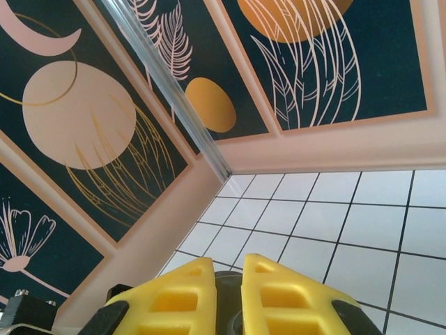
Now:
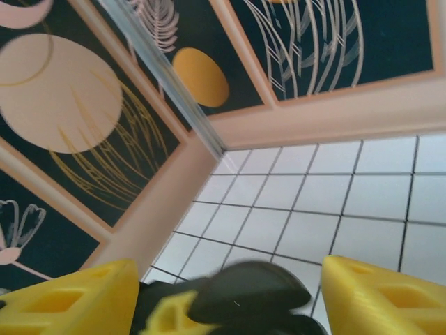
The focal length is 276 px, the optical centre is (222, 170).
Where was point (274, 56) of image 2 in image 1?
[279, 89]
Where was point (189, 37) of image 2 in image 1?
[201, 68]
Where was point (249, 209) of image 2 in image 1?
[250, 232]
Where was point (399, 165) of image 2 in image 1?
[395, 197]
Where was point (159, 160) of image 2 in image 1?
[167, 180]
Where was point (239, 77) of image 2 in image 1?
[246, 106]
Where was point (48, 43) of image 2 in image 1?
[75, 69]
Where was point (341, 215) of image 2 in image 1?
[337, 242]
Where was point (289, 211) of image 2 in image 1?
[288, 236]
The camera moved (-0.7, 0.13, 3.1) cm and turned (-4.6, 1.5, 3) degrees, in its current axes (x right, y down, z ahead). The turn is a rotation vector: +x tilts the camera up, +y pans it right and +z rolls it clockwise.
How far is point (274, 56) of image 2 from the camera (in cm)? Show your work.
In image 1: (279, 89)
Lens distortion: small
Corrected for the turn = (279, 89) rotated by (4.6, -1.5, -3) degrees = (268, 62)
Disparity in x = 268 − 274 = -6 px, too small to triangulate
Depth by eye ≈ 59.0 cm
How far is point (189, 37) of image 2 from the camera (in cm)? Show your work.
In image 1: (201, 68)
Lens distortion: small
Corrected for the turn = (201, 68) rotated by (4.6, -1.5, -3) degrees = (187, 43)
Disparity in y = 43 − 37 = 6 px, too small to triangulate
Depth by eye ≈ 65.8 cm
